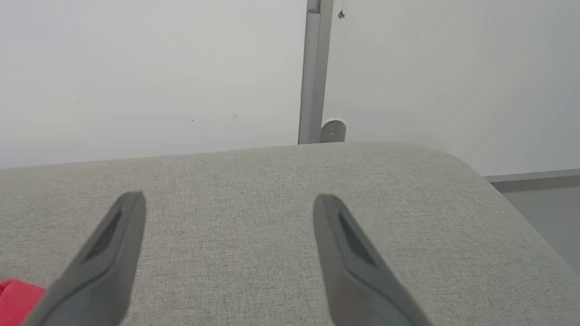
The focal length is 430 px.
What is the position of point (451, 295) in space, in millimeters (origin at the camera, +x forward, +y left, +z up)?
(339, -115, -95)

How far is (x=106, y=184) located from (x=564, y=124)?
0.851 meters

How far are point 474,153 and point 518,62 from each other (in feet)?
0.610

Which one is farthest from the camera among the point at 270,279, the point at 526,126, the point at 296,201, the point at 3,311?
the point at 526,126

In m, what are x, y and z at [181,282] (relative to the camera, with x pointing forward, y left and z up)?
(0.314, 0.079, -0.088)

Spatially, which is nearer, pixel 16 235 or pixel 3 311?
pixel 3 311

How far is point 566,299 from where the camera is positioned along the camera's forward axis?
0.354m

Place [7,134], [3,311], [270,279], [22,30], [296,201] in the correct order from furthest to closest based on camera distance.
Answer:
1. [7,134]
2. [22,30]
3. [296,201]
4. [270,279]
5. [3,311]

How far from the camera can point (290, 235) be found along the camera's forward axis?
1.193 feet

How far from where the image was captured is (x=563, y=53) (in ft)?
2.583

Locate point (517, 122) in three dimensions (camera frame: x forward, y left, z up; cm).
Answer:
(85.9, -41.7, 7.7)

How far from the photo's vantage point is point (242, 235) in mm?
359

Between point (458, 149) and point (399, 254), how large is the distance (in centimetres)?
55.8

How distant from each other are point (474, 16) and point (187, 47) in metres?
0.455

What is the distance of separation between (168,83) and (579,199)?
974mm

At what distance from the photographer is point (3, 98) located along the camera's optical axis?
20.79 inches

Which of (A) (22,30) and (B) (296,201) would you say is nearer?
(B) (296,201)

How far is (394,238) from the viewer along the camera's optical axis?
37.9 centimetres

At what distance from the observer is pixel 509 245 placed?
395 millimetres

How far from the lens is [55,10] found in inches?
18.98

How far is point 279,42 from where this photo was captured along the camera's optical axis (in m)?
0.587

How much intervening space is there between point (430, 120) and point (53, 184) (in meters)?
0.638

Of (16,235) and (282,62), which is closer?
(16,235)
